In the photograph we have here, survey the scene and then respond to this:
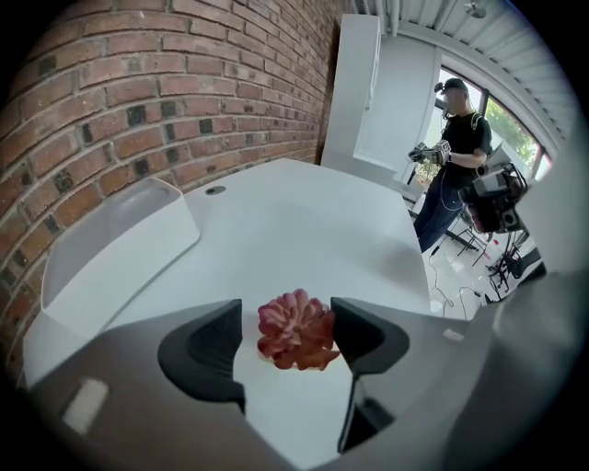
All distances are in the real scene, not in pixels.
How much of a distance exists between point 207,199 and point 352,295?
0.371 meters

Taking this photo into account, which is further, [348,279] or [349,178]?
[349,178]

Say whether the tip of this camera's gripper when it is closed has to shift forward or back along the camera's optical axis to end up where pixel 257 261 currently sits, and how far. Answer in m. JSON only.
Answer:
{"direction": "forward", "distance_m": 0.087}

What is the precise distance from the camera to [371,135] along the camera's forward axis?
159.3cm

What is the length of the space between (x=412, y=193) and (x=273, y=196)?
125.5cm

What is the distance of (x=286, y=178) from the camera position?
0.459 m

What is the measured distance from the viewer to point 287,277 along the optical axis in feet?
0.600

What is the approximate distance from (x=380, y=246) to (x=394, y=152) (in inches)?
88.93

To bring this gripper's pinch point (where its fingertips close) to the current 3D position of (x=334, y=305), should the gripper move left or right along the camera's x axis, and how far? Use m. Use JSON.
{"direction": "right", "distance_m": 0.021}

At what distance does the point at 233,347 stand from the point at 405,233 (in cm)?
39.4

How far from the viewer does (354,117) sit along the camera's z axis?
2.477 ft

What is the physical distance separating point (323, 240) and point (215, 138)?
42.5 cm

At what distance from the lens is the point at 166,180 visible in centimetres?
27.1

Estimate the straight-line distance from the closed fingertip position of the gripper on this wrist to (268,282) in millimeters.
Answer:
75

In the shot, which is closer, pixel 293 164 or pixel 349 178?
pixel 349 178

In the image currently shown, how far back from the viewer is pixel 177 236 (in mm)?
170

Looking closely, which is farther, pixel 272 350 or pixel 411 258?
pixel 411 258

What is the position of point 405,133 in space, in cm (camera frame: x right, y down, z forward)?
(161.3, -140.6, 135.4)

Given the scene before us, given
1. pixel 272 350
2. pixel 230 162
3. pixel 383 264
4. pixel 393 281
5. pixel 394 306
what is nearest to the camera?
pixel 272 350

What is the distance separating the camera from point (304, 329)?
0.074 metres

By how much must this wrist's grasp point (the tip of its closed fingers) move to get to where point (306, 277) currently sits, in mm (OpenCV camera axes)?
(15, 7, 75)

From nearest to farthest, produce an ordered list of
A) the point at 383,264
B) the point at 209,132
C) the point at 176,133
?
the point at 383,264 < the point at 176,133 < the point at 209,132

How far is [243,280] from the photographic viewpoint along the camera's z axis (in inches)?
6.80

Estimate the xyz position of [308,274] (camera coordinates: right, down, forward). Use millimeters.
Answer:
(26, 57, 188)

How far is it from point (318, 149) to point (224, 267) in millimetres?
1248

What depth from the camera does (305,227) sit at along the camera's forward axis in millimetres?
264

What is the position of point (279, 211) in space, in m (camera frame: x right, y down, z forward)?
(-0.024, -0.050, 0.299)
